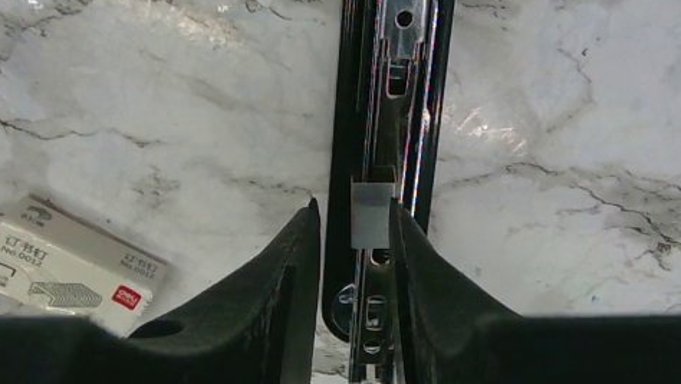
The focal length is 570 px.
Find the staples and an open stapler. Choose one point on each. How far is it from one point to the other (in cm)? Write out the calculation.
Staples: pixel (371, 209), depth ≈ 16.3 cm
Open stapler: pixel (410, 42), depth ≈ 14.7 cm
Offset across the image ≈ 4.6 cm
Depth offset = 16.3 - 14.7 = 1.6 cm
Straight-line distance = sqrt(offset across the image^2 + depth offset^2) = sqrt(4.6^2 + 1.6^2) = 4.9 cm
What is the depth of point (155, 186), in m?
0.193
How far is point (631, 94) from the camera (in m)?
0.184
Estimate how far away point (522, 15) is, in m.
0.172
